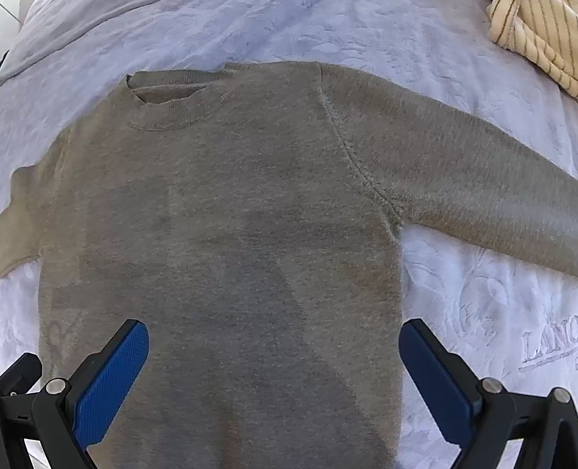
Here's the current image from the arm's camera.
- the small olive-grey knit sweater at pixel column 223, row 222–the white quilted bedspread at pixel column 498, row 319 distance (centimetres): 27.0
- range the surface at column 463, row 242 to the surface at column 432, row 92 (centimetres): 16.5
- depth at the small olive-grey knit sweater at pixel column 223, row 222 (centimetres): 26.1
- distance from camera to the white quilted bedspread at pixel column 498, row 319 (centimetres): 21.5
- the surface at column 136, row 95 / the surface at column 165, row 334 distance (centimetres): 26.0
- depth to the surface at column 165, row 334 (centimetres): 24.4
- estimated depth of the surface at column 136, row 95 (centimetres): 27.9
